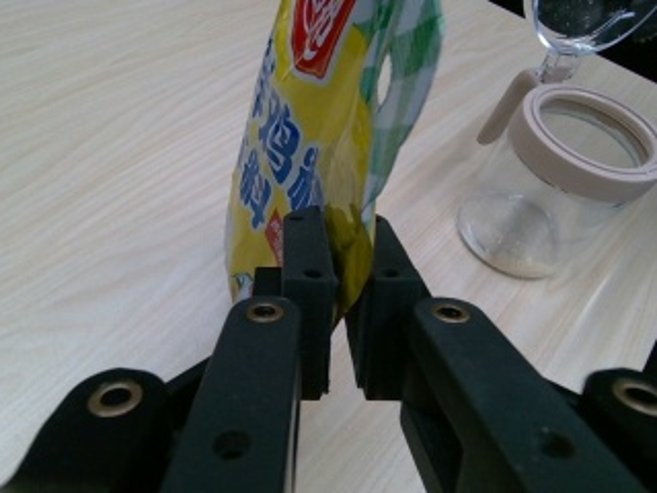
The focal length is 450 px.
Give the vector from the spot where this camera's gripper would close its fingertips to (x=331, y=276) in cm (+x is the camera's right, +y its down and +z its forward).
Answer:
(-0.2, 0.3, -3.0)

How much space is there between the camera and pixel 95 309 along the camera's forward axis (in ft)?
0.761

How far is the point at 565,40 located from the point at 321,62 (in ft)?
0.699

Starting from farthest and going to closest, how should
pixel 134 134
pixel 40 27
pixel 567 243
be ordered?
pixel 40 27
pixel 134 134
pixel 567 243

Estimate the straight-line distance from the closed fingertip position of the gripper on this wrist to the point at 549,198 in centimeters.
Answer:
18.0

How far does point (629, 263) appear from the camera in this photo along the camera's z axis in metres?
0.323

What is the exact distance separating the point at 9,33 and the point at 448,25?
0.426 m

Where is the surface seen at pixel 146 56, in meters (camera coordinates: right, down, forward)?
(-0.156, -0.163, 0.371)

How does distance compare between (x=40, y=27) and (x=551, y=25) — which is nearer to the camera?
(x=551, y=25)

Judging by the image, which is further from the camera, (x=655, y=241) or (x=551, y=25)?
(x=655, y=241)

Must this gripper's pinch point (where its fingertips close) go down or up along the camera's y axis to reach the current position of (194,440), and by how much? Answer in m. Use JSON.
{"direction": "down", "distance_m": 0.020}

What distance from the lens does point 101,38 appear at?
37.7cm

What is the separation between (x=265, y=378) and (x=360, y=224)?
0.036 meters

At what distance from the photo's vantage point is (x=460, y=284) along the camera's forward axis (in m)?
0.286

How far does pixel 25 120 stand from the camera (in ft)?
0.995

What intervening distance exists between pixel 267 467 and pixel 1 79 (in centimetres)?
40.0

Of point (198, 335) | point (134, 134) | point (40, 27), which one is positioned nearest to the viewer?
point (198, 335)

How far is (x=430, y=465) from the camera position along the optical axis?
7.1cm

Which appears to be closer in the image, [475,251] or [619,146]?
[619,146]

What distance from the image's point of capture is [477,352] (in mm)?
66

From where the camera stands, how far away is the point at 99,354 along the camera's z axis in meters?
0.218

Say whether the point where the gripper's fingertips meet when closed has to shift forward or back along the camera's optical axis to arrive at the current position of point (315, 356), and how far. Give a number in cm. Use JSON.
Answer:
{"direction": "back", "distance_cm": 2.8}

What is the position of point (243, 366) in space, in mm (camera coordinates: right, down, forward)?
(-12, 17, 61)

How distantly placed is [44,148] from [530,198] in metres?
0.311

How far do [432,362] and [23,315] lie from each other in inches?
9.19

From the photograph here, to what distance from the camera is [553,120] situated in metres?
0.257

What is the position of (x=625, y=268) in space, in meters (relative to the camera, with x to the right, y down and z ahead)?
(0.205, 0.015, 0.321)
